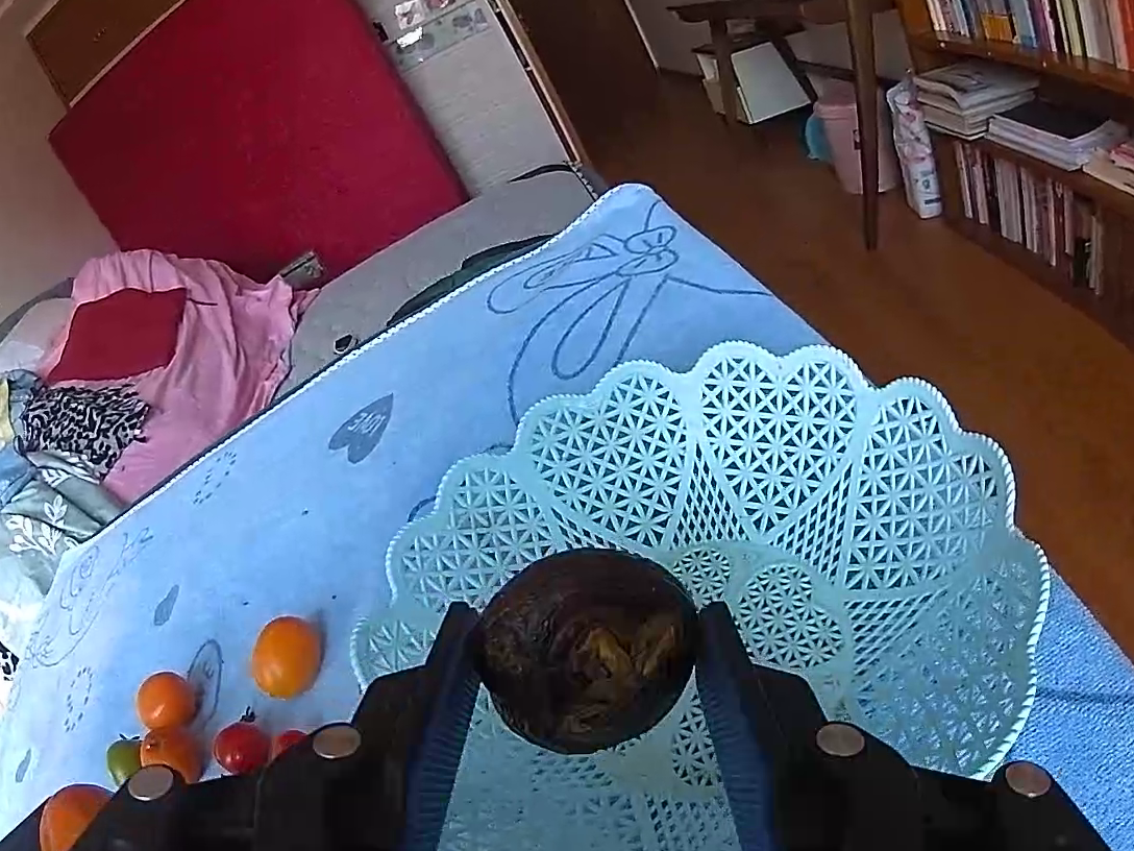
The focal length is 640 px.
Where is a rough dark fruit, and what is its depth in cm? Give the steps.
Pixel: (587, 645)
Edges: (491, 693), (690, 601)
Span in the image = √((690 − 491)² + (693 − 601)²) = 219 px
Real span ≈ 4.0 cm
Distance = focal length × real span / span in the image = 640 × 4.0 / 219 = 11.7 cm
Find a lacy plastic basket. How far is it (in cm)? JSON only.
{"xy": [800, 494], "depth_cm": 23.8}
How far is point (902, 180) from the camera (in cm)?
172.3
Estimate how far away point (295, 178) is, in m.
2.65
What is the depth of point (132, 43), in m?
2.22
